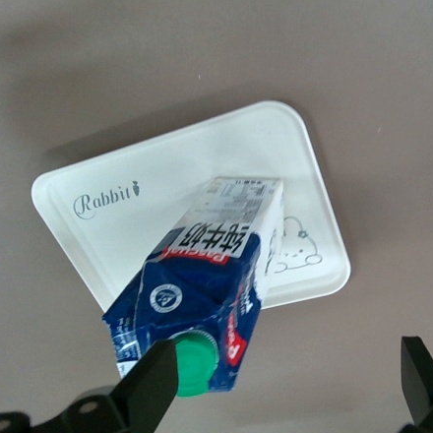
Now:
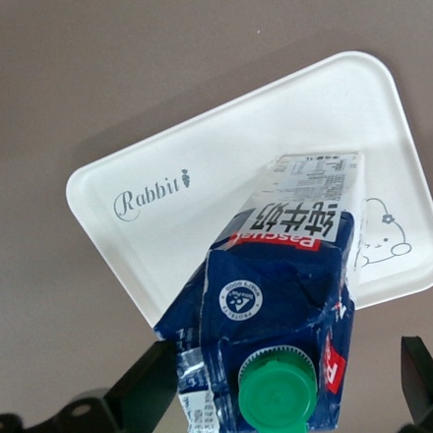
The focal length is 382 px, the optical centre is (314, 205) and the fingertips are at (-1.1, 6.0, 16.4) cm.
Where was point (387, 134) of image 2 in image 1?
[302, 167]
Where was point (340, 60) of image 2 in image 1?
[264, 107]
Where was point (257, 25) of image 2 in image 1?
[198, 71]
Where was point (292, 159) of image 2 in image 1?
[224, 182]
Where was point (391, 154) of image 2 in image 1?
[305, 183]
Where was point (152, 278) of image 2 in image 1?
[104, 268]
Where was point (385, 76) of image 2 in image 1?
[299, 123]
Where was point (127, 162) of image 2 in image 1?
[86, 171]
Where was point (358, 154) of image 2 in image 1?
[278, 181]
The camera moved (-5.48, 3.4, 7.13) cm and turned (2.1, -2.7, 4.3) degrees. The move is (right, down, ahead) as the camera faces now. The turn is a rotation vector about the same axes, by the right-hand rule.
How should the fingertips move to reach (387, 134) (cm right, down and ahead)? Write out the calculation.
Match in image 1: (302, 167)
Lens distortion: small
Corrected for the turn = (302, 167) rotated by (-2.1, 2.7, -4.3) degrees = (318, 181)
Shift in x = 318 - 387 = -69 px
Pixels from centre = 318 - 314 = 4 px
Depth = (focal length * move right - pixels from centre * move ahead) / shift = (382 * (-5.48) - 4 * 7.13) / (-69) = (-2093.36 - 28.52) / (-69) = -2121.88 / (-69) = 30.8 cm
Right of the camera = (x - centre x) * depth / focal length = (387 - 314) * 30.8 / 382 = 5.9 cm
Down from the camera = (y - centre y) * depth / focal length = (134 - 205) * 30.8 / 382 = -5.7 cm
Offset = (right, down, depth) - fingertips = (5.9, -5.7, 30.8) - (-1.1, 6.0, 16.4) = (7.0, -11.7, 14.4) cm
Between the fingers? no
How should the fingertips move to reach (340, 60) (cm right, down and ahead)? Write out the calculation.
Match in image 1: (264, 107)
Lens distortion: small
Corrected for the turn = (264, 107) rotated by (-2.1, 2.7, -4.3) degrees = (276, 126)
Shift in y = 126 - 60 = 66 px
Pixels from centre = 126 - 205 = -79 px
Depth = (focal length * move down - pixels from centre * move ahead) / shift = (382 * 3.4 - (-79) * 7.13) / 66 = (1298.8 - (-563.27)) / 66 = 1862.07 / 66 = 28.2 cm
Right of the camera = (x - centre x) * depth / focal length = (340 - 314) * 28.2 / 382 = 1.9 cm
Down from the camera = (y - centre y) * depth / focal length = (60 - 205) * 28.2 / 382 = -10.7 cm
Offset = (right, down, depth) - fingertips = (1.9, -10.7, 28.2) - (-1.1, 6.0, 16.4) = (3.0, -16.7, 11.8) cm
Between the fingers? no
